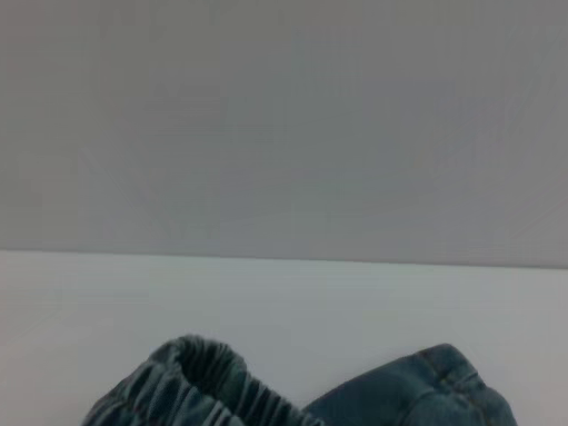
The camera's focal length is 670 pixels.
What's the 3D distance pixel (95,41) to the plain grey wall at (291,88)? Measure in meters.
0.108
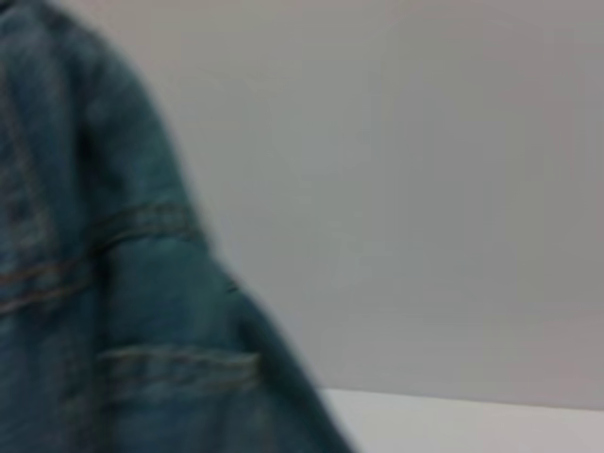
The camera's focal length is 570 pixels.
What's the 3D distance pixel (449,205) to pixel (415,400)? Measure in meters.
0.139
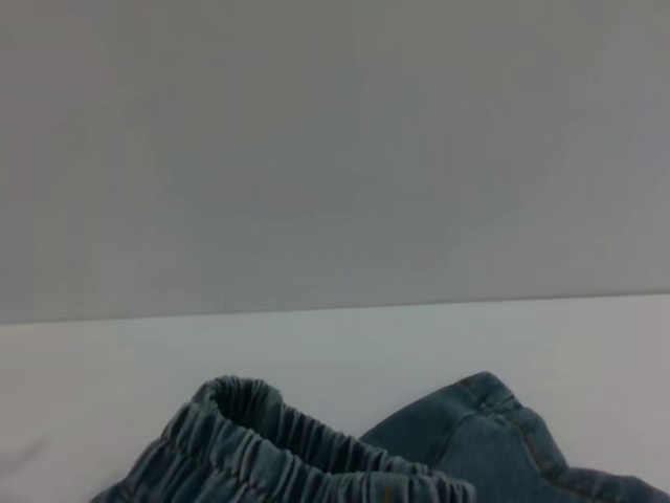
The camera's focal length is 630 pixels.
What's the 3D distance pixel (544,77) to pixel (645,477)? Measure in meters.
0.197
